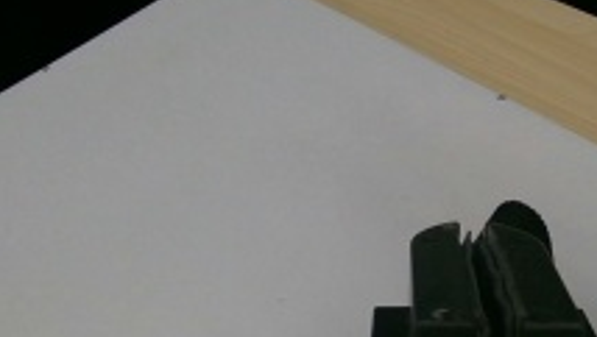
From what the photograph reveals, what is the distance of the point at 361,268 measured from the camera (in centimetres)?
21.5

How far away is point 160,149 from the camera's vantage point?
28.5 centimetres

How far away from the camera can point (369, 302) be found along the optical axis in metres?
0.205

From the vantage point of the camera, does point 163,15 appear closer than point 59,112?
No

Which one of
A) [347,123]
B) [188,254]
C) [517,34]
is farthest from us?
[517,34]

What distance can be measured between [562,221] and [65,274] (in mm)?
189

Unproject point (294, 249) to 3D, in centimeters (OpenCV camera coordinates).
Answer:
(-0.1, 3.0, 22.8)

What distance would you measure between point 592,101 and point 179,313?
0.671ft

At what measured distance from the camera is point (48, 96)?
330 millimetres

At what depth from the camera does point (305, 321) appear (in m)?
0.206

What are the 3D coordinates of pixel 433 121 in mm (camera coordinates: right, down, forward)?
(58, -20, 257)

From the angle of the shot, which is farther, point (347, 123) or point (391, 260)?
point (347, 123)

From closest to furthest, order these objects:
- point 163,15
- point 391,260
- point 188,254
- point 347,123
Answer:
point 391,260
point 188,254
point 347,123
point 163,15

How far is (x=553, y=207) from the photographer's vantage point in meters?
0.212

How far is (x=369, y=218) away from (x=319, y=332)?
5.0cm

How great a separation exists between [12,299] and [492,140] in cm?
19.5

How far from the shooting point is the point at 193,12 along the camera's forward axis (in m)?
0.354

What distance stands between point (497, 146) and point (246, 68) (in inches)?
5.21

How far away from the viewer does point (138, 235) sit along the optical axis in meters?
0.253

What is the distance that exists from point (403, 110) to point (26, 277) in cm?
16.4

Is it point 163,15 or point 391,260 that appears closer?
point 391,260

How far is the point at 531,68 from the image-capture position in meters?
0.296

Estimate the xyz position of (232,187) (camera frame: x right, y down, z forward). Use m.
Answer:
(-0.026, 0.008, 0.258)
